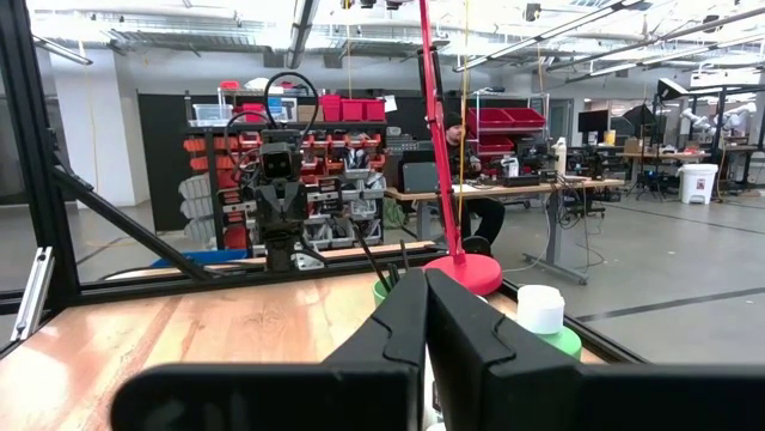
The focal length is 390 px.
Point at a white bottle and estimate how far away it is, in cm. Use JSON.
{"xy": [558, 145], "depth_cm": 295.1}
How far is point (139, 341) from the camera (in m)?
0.525
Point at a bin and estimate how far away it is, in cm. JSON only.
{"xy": [697, 174], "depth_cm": 492.3}
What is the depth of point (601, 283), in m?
2.688
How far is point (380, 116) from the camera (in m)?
2.220
